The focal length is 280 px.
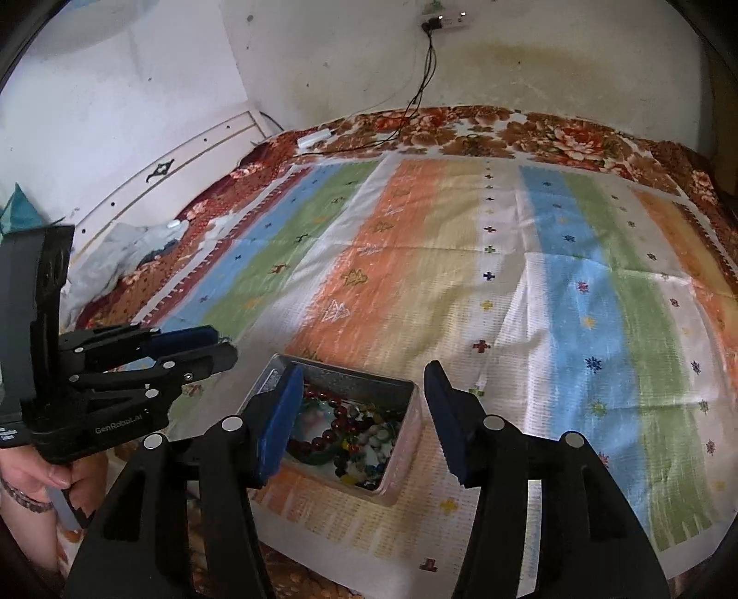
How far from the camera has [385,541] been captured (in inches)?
6.62

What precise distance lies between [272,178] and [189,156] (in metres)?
0.441

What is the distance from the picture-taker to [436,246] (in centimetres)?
42.7

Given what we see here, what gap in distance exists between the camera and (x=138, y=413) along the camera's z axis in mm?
86

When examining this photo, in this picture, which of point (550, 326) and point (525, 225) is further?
point (525, 225)

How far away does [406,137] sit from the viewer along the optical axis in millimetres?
834

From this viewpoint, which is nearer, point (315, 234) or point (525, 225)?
point (525, 225)

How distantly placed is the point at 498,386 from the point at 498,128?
2.878 ft

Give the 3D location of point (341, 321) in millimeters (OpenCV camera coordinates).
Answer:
(-35, 25, 361)

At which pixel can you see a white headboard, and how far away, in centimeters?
(152,184), 76.1 centimeters

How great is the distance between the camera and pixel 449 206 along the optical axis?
503 mm

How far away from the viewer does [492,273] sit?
14.27 inches

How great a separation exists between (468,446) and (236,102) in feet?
5.055

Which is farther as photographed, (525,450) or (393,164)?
(393,164)

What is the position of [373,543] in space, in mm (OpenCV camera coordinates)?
(4, 196, 169)

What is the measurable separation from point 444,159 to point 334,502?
0.775 meters

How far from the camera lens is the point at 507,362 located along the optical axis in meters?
0.267

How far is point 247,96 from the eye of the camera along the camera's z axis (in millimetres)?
1061

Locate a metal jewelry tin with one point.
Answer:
[407,400]
